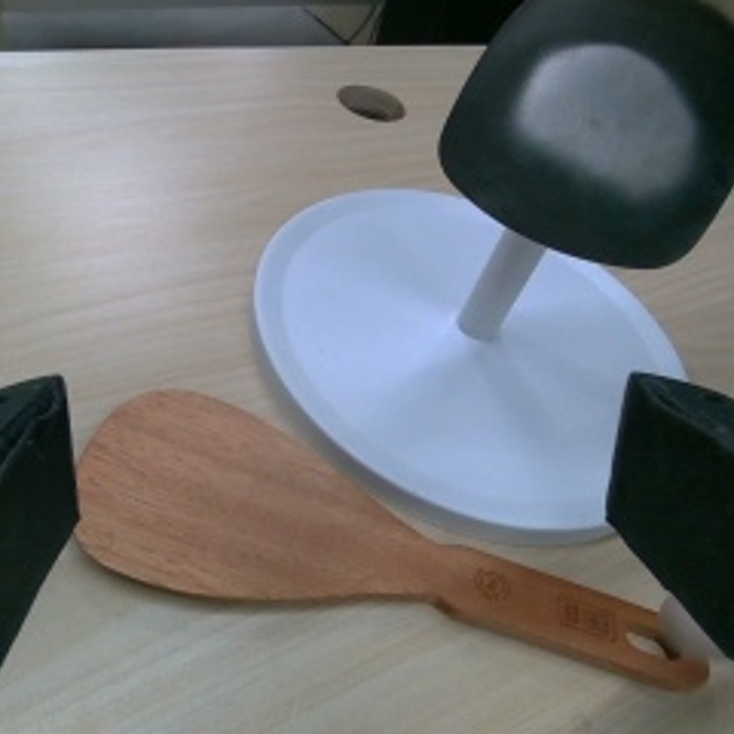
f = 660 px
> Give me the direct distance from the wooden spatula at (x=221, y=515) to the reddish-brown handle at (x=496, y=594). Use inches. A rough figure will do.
4 inches.
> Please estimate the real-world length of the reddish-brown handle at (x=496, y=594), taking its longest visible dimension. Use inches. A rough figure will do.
4 inches.
